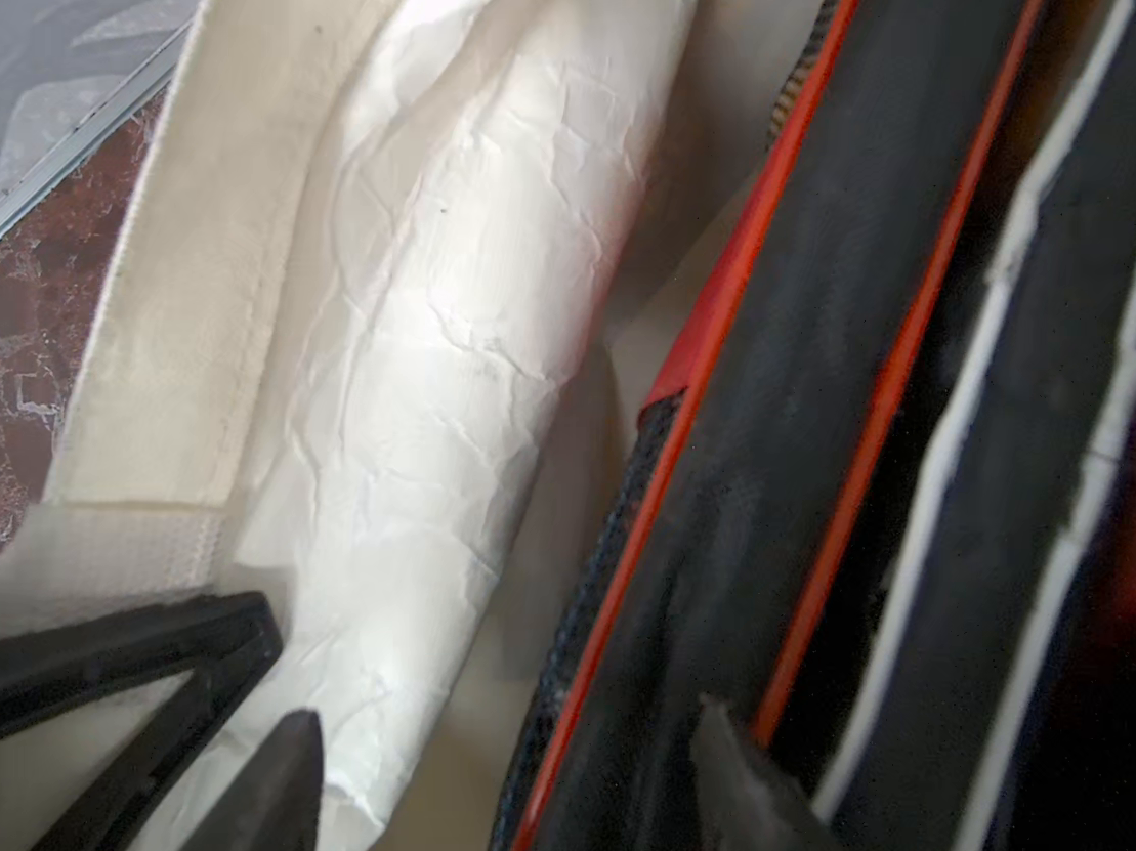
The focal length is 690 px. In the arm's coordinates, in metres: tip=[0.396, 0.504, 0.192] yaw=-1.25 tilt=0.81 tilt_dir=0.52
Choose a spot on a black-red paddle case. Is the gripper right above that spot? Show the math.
Black-red paddle case: pixel (766, 387)
Going straight down, the gripper lands at: (530, 719)
Offset right in the image ≈ 0.038 m
Offset up in the image ≈ 0.045 m
Image right, in the arm's axes = (cos(yaw), sin(yaw)) = (cos(-1.25), sin(-1.25)) = (0.315, -0.949)
Image up, in the arm's axes = (-sin(yaw), cos(yaw)) = (0.949, 0.315)
Move = offset right × image right + offset up × image up = 0.038 × (0.315, -0.949) + 0.045 × (0.949, 0.315) = (0.055, -0.022) m
Goal = tip + move = (0.396, 0.504) + (0.055, -0.022) = (0.451, 0.482) m
Distance to move = √(0.055² + (-0.022)²) = 0.059 m
Lined up (within 0.02 m)? 0.059 ≥ 0.02, so no
